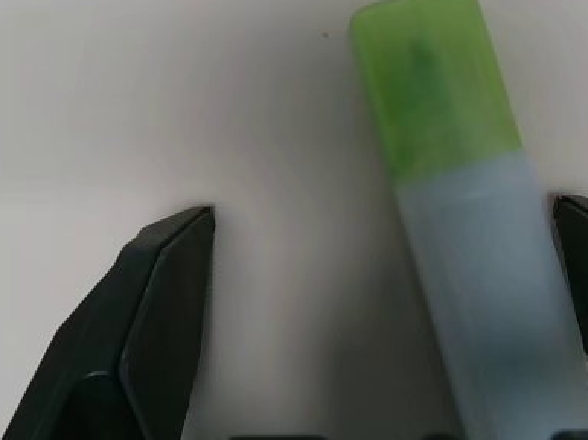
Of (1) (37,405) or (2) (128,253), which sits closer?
(1) (37,405)

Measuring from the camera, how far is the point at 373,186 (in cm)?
12.2

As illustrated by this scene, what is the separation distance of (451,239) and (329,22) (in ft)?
0.172

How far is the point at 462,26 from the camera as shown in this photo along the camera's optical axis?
0.111 m

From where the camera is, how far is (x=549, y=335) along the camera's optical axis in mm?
108

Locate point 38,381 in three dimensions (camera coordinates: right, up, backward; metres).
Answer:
(-0.032, -0.020, -0.078)

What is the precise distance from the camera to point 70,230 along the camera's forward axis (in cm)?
12.7

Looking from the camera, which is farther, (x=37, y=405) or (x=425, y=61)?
(x=425, y=61)

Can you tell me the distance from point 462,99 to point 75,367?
3.12 inches

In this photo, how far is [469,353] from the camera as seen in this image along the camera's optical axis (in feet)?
0.360

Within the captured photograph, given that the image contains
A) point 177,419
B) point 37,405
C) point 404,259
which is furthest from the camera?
point 404,259

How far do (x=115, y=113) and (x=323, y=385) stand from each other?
0.071 metres

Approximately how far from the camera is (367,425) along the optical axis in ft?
0.393

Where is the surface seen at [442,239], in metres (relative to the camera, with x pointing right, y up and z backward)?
(0.028, -0.004, -0.111)

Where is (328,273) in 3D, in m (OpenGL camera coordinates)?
(0.007, -0.011, -0.122)

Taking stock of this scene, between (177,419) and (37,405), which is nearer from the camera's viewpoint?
(37,405)

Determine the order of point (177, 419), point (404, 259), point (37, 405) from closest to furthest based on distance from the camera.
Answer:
point (37, 405), point (177, 419), point (404, 259)

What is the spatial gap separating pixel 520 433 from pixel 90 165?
0.099 metres

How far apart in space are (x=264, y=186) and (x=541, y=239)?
0.056 meters

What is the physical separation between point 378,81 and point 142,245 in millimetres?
52

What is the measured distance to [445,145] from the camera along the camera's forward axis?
0.111 metres

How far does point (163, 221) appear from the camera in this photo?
0.375 ft

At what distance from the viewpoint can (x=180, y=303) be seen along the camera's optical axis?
0.103m
